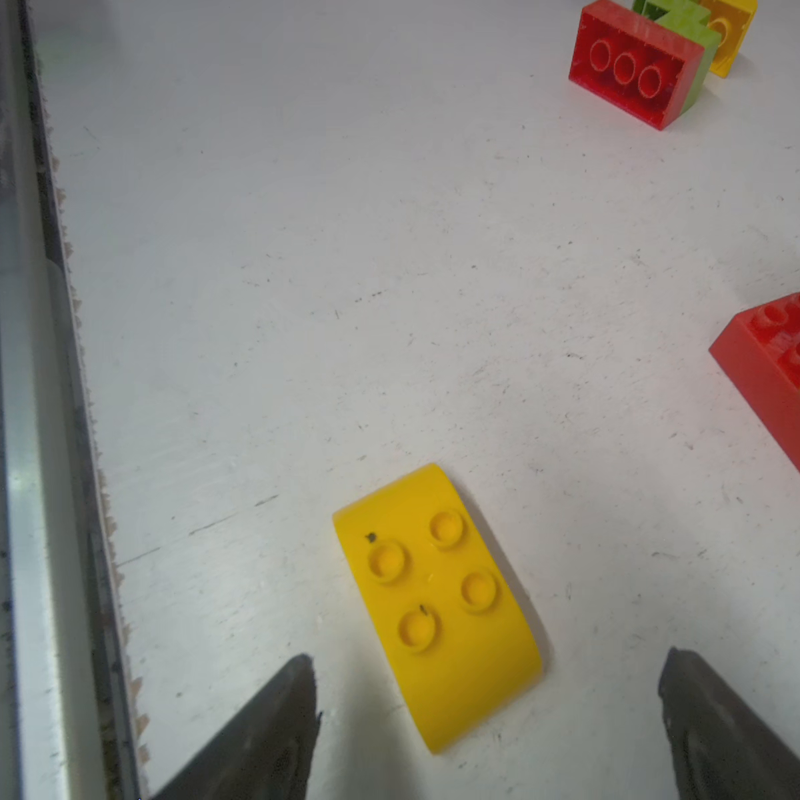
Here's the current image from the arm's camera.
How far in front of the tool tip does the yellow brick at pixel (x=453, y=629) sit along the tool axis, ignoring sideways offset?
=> The yellow brick at pixel (x=453, y=629): 0.9 centimetres.
